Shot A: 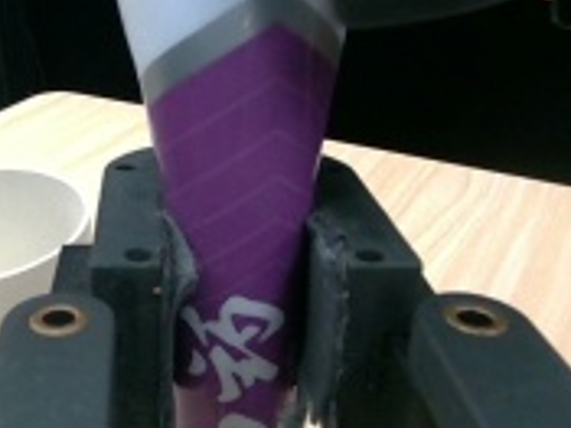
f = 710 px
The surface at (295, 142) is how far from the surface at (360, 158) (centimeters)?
41.5cm
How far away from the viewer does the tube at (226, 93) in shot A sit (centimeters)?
7.9cm
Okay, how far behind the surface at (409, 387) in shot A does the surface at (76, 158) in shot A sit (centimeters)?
40.6cm
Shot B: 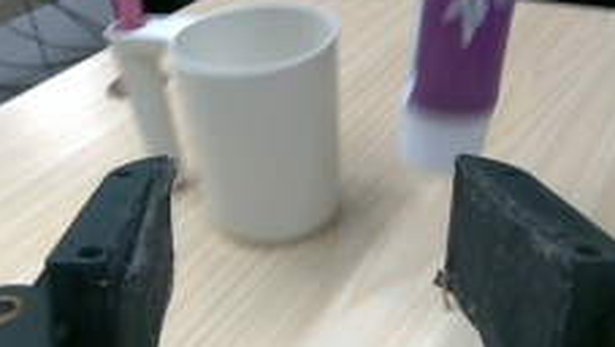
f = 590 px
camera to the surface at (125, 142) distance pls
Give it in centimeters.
38.4cm
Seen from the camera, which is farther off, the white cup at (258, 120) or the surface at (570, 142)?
The surface at (570, 142)
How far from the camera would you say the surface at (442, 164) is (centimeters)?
18.9cm
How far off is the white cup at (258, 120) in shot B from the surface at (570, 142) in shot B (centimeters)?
19.6cm
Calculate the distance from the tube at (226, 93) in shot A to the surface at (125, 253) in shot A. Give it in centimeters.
2.1cm
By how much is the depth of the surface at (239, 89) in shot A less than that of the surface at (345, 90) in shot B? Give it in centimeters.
33.4cm
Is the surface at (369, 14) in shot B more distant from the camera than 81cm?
No
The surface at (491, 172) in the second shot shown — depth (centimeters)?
10.1cm
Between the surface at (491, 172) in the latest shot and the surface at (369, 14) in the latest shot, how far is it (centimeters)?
44.2cm
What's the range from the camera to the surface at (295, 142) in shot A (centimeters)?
8.3cm
